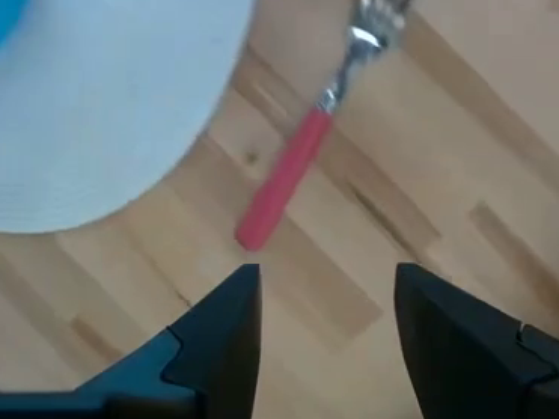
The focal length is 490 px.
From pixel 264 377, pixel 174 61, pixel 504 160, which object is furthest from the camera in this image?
pixel 264 377

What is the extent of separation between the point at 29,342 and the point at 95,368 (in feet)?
0.184

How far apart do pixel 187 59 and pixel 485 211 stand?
0.623 ft

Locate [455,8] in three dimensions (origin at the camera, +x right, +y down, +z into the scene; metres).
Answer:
(0.090, -0.103, 0.246)

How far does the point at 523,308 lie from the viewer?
0.888 feet

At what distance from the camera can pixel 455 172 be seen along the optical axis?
0.264m

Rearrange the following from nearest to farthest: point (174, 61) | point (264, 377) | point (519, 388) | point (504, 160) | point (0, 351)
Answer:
point (519, 388) < point (504, 160) < point (174, 61) < point (264, 377) < point (0, 351)

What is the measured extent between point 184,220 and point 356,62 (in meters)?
0.142

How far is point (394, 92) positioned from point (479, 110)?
0.046 metres

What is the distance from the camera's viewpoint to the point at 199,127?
0.294 meters

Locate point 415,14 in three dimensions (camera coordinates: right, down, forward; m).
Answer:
(0.071, -0.102, 0.252)

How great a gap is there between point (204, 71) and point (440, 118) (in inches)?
5.37

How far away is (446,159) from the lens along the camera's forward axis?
26.4 cm

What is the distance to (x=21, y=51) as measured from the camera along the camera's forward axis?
12.36 inches

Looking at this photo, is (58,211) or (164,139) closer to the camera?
(164,139)

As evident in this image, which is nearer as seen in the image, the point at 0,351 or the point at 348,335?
the point at 348,335

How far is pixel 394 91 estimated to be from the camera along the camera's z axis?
0.263 meters

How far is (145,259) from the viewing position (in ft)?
1.073

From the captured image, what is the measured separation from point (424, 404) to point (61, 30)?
12.01 inches

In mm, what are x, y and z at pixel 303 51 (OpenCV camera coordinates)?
(14, -87, 271)

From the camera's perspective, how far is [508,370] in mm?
63

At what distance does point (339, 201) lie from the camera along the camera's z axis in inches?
11.19
